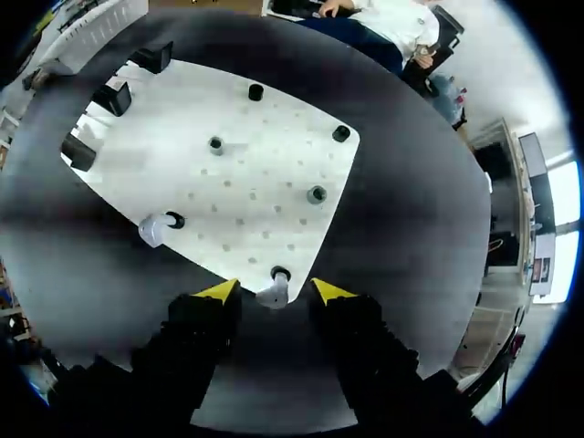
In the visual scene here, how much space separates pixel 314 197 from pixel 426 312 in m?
0.20

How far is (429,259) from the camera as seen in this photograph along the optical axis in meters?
0.17

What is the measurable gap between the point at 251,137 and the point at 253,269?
0.10 m

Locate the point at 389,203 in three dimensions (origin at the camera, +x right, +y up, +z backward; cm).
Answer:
(10.1, 0.8, -16.1)

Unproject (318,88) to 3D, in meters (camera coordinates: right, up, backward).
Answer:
(0.039, 0.127, -0.167)

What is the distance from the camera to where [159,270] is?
0.12 meters

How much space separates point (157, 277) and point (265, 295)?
0.09m

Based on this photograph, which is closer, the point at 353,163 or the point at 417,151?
the point at 353,163

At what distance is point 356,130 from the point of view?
6.55 inches

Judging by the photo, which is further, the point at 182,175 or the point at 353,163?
the point at 353,163

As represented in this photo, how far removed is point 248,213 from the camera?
0.432 feet

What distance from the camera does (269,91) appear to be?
0.15m

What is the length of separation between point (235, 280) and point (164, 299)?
0.07 metres

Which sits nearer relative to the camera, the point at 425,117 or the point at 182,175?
the point at 182,175

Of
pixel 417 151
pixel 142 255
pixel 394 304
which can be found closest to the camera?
pixel 142 255

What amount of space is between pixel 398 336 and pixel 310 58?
0.33 meters

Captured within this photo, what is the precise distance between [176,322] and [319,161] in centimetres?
14.3

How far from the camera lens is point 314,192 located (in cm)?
13.6

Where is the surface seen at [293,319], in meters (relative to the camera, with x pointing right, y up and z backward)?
(0.009, -0.082, -0.132)

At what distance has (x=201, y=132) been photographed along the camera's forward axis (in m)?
0.13

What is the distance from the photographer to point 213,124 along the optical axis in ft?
0.45

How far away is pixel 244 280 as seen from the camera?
12.5 centimetres

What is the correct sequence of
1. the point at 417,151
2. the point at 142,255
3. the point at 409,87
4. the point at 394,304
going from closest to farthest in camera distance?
the point at 142,255 → the point at 394,304 → the point at 417,151 → the point at 409,87
